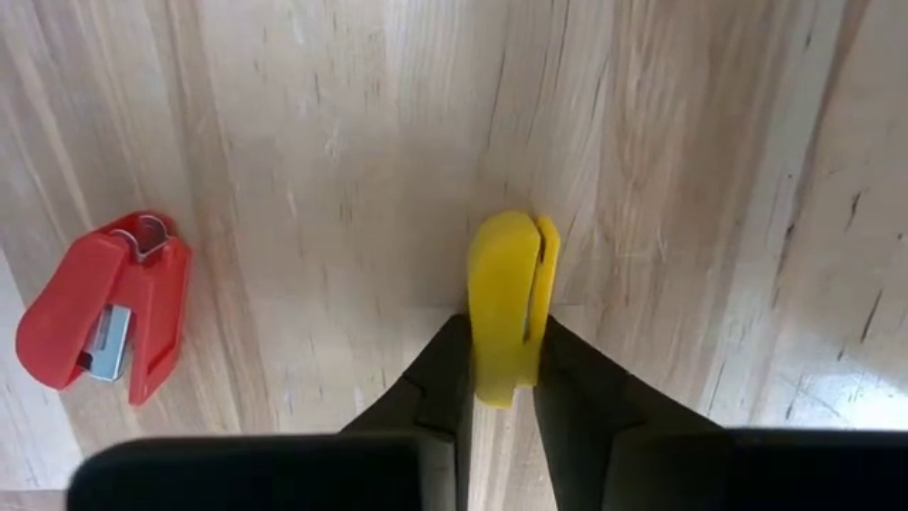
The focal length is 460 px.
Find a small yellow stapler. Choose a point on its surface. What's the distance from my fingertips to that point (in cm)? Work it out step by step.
Where the fingertips would meet: pixel (507, 334), depth ~ 10.9 cm
Small yellow stapler: pixel (510, 301), depth ~ 9.2 cm
Forward = object depth - fingertip depth = 9.2 - 10.9 = -1.7 cm
Right of the fingertips ~ -0.1 cm
Down from the fingertips ~ -1.0 cm
Total distance = sqrt(forward**2 + right**2 + down**2) = sqrt((-1.7)**2 + (-0.1)**2 + (-1.0)**2) = 2.0 cm
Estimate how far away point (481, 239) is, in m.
0.09
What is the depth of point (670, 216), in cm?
9.3
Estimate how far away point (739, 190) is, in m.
0.09
